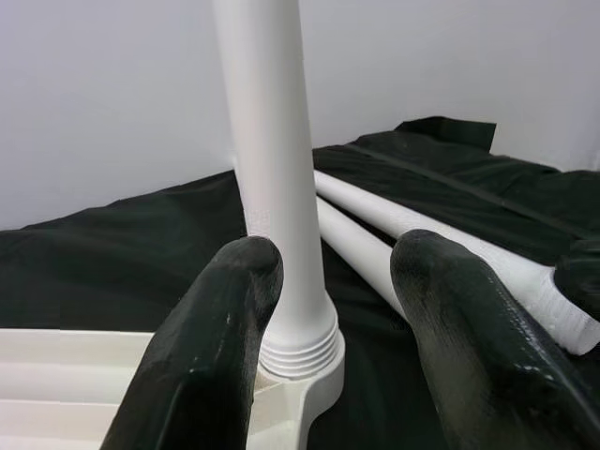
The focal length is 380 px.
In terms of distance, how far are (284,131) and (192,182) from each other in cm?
44.8

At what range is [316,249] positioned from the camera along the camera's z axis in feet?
0.679

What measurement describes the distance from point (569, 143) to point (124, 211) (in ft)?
2.925

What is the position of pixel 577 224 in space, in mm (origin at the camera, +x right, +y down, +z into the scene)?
(250, 0, 344)

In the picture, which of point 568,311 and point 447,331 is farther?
point 568,311

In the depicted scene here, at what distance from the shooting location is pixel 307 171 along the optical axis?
0.191 metres

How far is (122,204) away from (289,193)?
1.429 feet

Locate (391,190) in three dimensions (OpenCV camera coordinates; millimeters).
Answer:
(110, -42, 472)

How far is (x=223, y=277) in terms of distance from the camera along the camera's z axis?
0.073 metres

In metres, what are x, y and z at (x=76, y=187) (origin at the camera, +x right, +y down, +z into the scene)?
(-0.314, -0.051, 0.523)

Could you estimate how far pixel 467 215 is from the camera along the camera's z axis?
1.290 feet

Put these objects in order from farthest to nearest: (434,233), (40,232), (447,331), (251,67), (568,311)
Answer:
(40,232) > (568,311) > (251,67) > (434,233) > (447,331)

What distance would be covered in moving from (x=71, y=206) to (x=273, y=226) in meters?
0.460

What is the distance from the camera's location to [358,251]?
1.022 feet

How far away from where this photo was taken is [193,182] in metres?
0.592

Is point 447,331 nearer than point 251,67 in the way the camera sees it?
Yes

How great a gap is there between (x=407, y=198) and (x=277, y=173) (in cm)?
29.9

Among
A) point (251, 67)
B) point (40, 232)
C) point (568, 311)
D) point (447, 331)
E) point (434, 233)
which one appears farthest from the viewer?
point (40, 232)

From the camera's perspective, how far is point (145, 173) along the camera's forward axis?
56.1 centimetres

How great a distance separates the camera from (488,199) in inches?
16.08

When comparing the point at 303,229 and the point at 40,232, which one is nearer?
the point at 303,229

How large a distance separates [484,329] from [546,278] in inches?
8.98

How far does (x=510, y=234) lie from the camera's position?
0.350 meters
